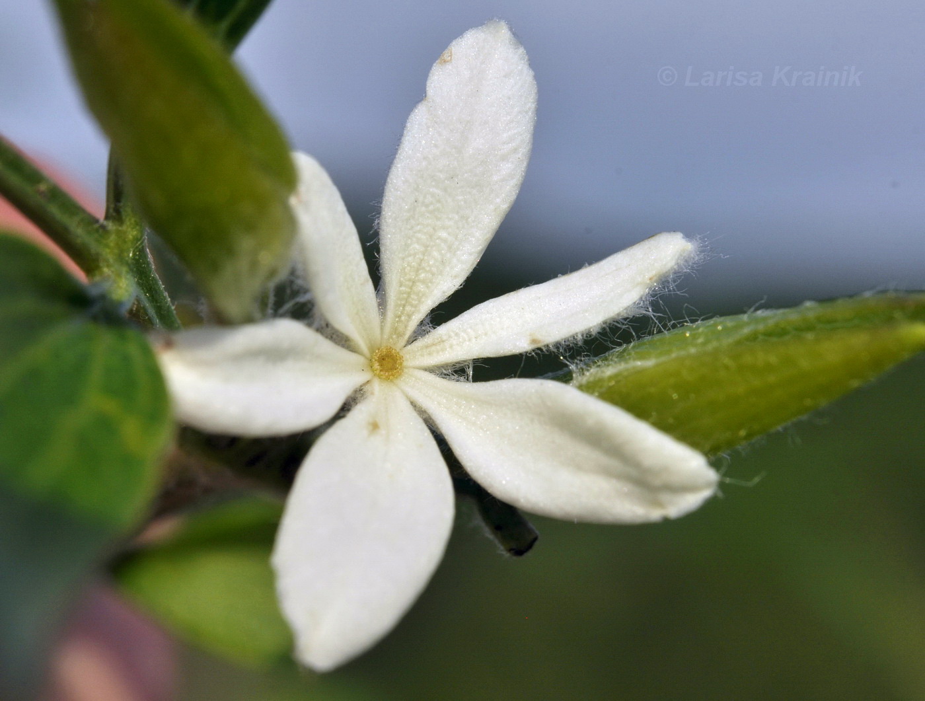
Let me know the depth of the white petal at <454, 174>. Use a full sentence.
From the viewpoint of this photo, the white petal at <454, 174> is 8.3 cm away.

Width across the white petal at <454, 174>, please. Use a full sentence.
A gripper closing on the white petal at <454, 174> needs an opening of about 0.8 cm.

Compute the real length of the white petal at <454, 174>. Use a full sentence.
Based on the photo, the length of the white petal at <454, 174> is estimated at 2.2 cm.

